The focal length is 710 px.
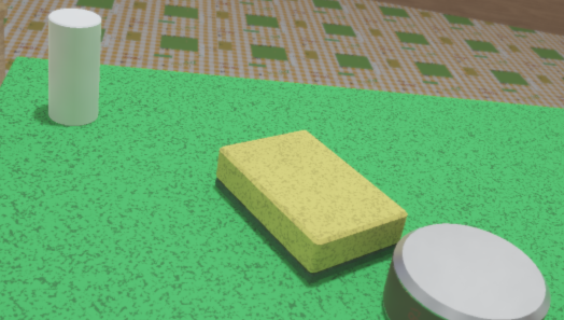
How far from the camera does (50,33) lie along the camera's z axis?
0.48 metres

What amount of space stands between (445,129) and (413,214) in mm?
141

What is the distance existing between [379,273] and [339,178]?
0.06 m

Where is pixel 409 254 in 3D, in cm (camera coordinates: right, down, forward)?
(6.8, 5.0, 37.6)

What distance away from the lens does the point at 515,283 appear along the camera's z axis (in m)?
0.37

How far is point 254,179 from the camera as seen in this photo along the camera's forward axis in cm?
42.8

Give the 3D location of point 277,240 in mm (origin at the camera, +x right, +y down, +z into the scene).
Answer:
(-3, 47, 418)

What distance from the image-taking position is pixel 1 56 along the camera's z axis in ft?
5.73

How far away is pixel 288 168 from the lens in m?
0.44

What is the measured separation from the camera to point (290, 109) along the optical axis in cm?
57.9

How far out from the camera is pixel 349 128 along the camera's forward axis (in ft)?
1.85

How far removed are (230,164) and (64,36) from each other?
0.462 feet

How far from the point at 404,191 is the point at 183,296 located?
18.8cm

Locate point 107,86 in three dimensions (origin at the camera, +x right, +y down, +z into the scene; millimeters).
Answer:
(-136, -57, 566)

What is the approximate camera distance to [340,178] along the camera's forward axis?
1.452 feet

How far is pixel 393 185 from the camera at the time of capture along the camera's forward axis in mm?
501
